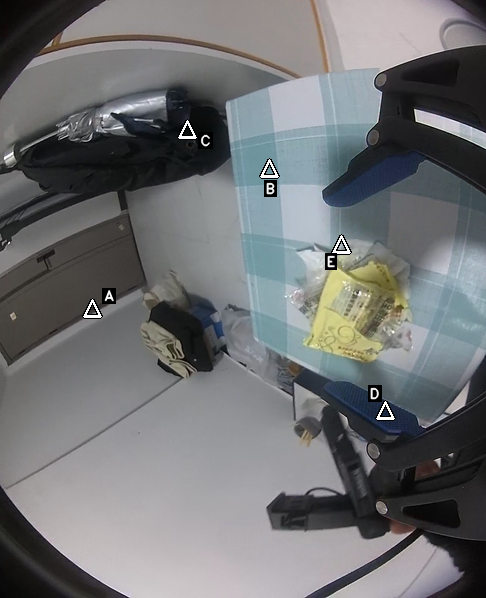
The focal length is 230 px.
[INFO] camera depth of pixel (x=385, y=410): 7.4 cm
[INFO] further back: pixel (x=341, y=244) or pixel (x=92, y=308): pixel (x=92, y=308)
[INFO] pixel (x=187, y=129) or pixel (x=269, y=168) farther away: pixel (x=187, y=129)
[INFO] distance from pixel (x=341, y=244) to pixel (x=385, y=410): 21.2 cm
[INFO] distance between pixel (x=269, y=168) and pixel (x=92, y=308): 243.1 cm
